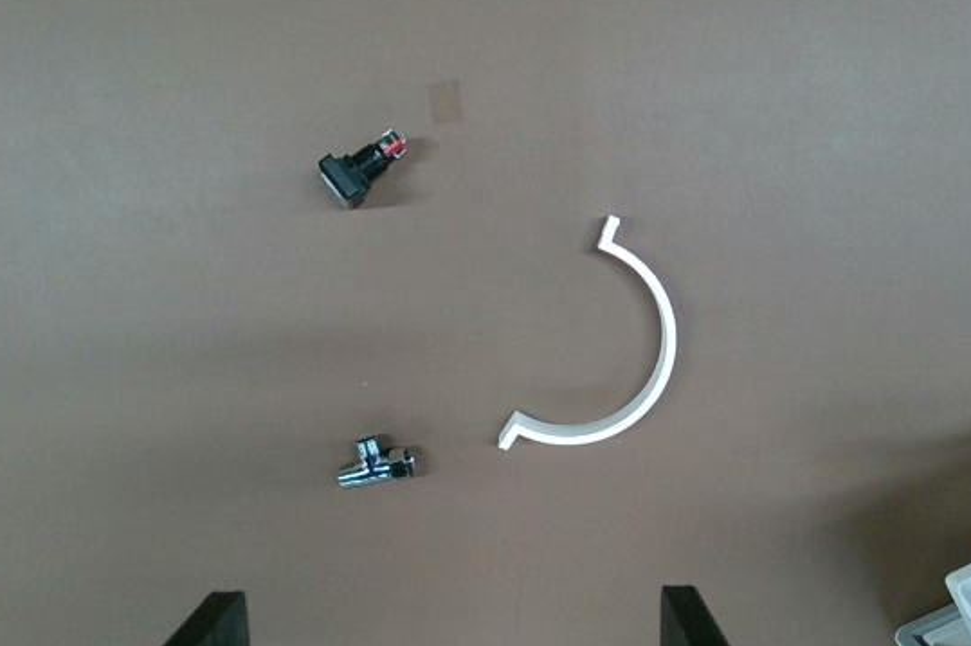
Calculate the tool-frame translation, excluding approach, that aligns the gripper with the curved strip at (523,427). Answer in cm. The sideways and vertical offset from the gripper's axis to the curved strip at (523,427) is 2.5 centimeters right and 3.7 centimeters down.
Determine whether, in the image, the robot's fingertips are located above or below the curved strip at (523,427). The robot's fingertips appear below the curved strip at (523,427) in the image.
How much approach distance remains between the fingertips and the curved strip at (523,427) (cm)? The gripper's remaining advance to be level with the curved strip at (523,427) is 37.3 centimeters.
